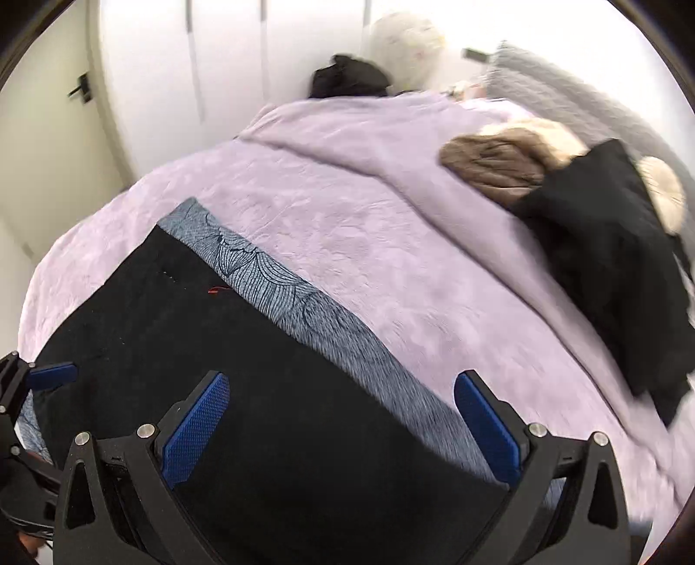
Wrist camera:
Prompt: Which of these is closer to the viewer: pixel (131, 249) or pixel (445, 358)?
Response: Pixel (445, 358) is closer to the camera.

Prompt: Which of these is closer to the viewer: pixel (157, 296) or pixel (518, 280)?
Response: Pixel (157, 296) is closer to the camera.

Prompt: Which of these is closer to the viewer: pixel (135, 251) or pixel (189, 91)?
Response: Pixel (135, 251) is closer to the camera.

Prompt: How far away does pixel (547, 294) sit from the point where this was shot?
Response: The depth is 9.7 inches.

Prompt: What is the Euclidean distance between pixel (445, 358) and pixel (547, 294)?
Response: About 6.4 inches, straight-line.

Prompt: Can you measure pixel (131, 249) to pixel (518, 280)?
Response: Looks like 19.2 inches.

Prompt: how far pixel (157, 296) from pixel (135, 251)
Response: It's about 3.3 inches.

